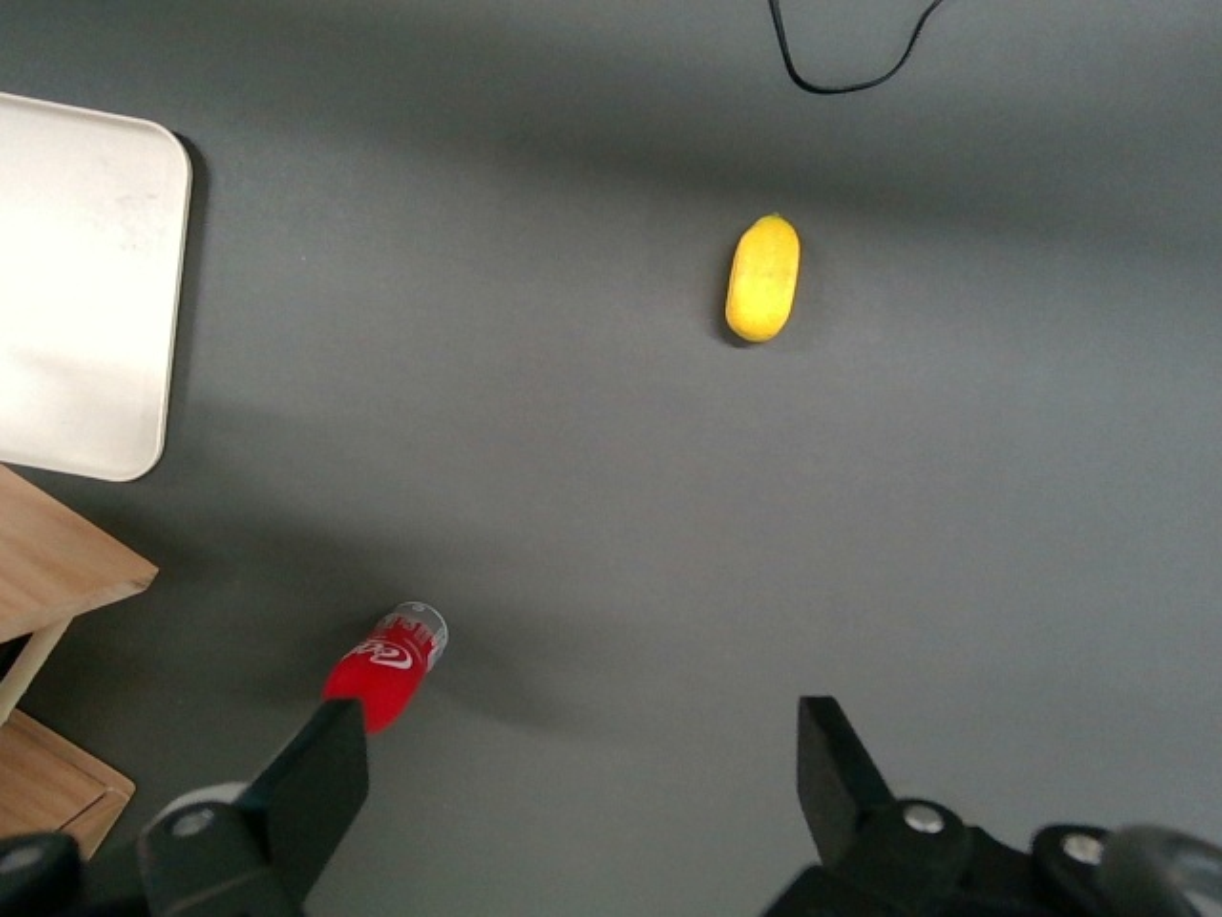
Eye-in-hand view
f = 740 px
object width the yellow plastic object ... 1.7 inches.
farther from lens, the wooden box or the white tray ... The white tray.
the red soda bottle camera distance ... 18.6 inches.
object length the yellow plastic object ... 3.5 inches.
